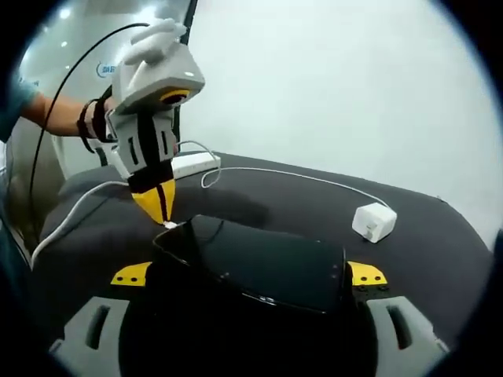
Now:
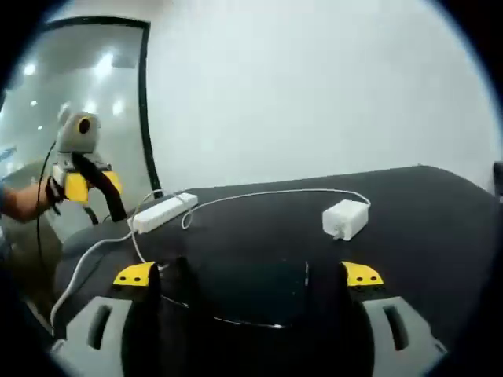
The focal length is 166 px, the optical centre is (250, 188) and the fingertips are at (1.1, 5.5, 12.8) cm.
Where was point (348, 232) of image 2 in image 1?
[376, 235]
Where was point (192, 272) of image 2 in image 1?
[210, 235]
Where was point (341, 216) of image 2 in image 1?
[375, 216]
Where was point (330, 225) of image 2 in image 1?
[361, 223]
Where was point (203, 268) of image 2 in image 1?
[221, 234]
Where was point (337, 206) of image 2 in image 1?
[371, 206]
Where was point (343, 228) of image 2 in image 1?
[373, 229]
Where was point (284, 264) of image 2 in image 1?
[317, 246]
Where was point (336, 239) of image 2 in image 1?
[363, 238]
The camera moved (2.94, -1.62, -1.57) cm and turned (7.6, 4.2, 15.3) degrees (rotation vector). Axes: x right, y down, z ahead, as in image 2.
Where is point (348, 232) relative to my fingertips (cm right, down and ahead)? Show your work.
In image 1: (376, 235)
Lens distortion: too large to triangulate
Estimated depth ≈ 15.3 cm
Right of the camera ≈ 10.6 cm
Down from the camera ≈ 4.9 cm
Offset = (right, down, depth) - fingertips = (10.6, 4.9, 15.3) - (1.1, 5.5, 12.8) = (9.5, -0.6, 2.5) cm
Is that point where the fingertips would close? no
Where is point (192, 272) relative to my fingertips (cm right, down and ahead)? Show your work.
In image 1: (210, 235)
Lens distortion: too large to triangulate
Estimated depth ≈ 16.2 cm
Right of the camera ≈ -6.6 cm
Down from the camera ≈ 9.5 cm
Offset = (right, down, depth) - fingertips = (-6.6, 9.5, 16.2) - (1.1, 5.5, 12.8) = (-7.7, 4.0, 3.4) cm
Is that point where the fingertips would close? no
